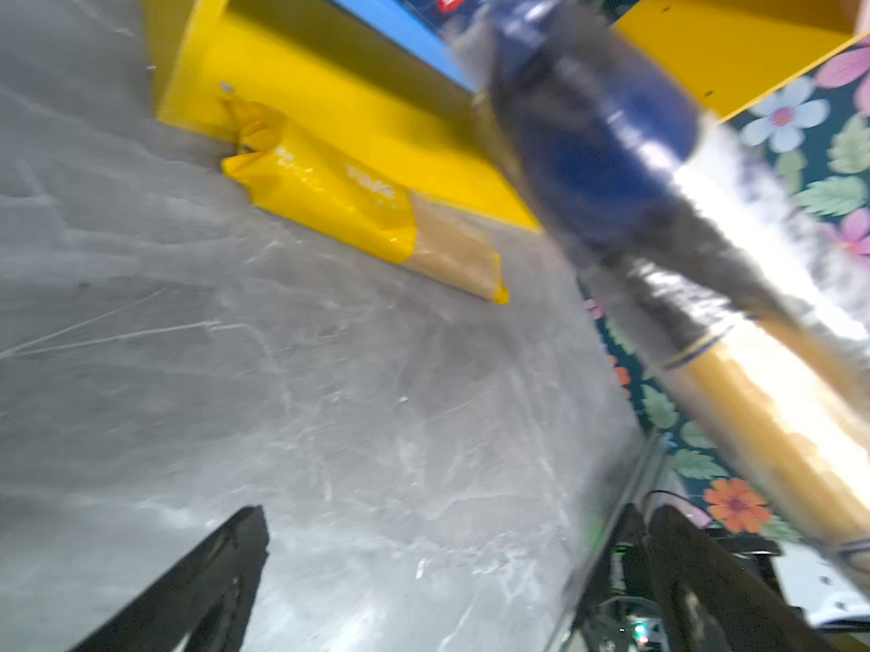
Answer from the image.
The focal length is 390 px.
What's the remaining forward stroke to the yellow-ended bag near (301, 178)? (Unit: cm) Roughly 22.1 centimetres.
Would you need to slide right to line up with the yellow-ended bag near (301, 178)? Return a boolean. False
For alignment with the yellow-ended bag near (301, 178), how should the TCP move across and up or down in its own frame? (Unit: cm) 10.7 centimetres left, then 3.9 centimetres up.
